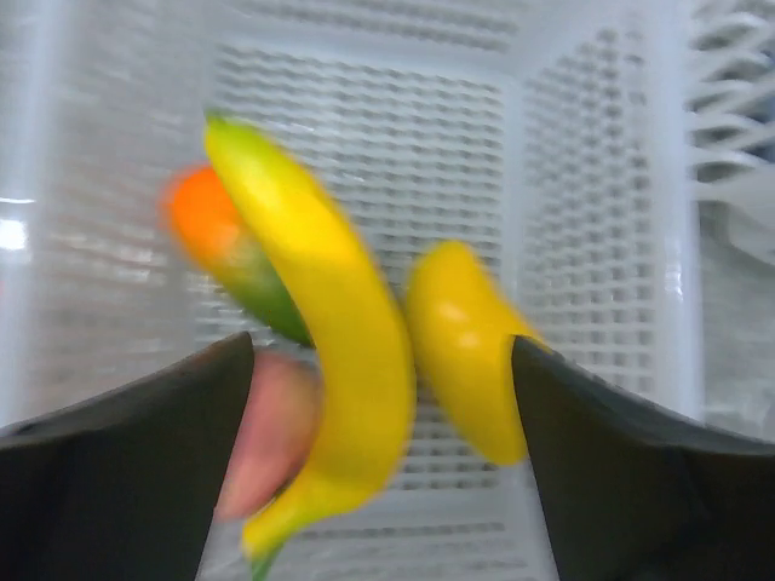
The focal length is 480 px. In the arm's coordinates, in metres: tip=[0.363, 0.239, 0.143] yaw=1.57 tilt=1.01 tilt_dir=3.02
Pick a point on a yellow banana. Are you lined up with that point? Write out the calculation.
Yellow banana: at (333, 339)
Going straight down, the gripper lands at: (363, 347)
Offset right in the picture ≈ -0.012 m
Offset up in the picture ≈ 0.003 m
Picture right, in the arm's axes = (cos(yaw), sin(yaw)) = (cos(1.57), sin(1.57)) = (0.001, 1.000)
Picture up, in the arm's axes = (-sin(yaw), cos(yaw)) = (-1.000, 0.001)
Move = offset right · picture right + offset up · picture up = -0.012 · (0.001, 1.000) + 0.003 · (-1.000, 0.001) = (-0.003, -0.012) m
Target = tip + move = (0.363, 0.239) + (-0.003, -0.012) = (0.360, 0.227) m
Length of the move = √((-0.003)² + (-0.012)²) = 0.012 m
Lined up (within 0.02 m)? 0.012 < 0.02, so yes
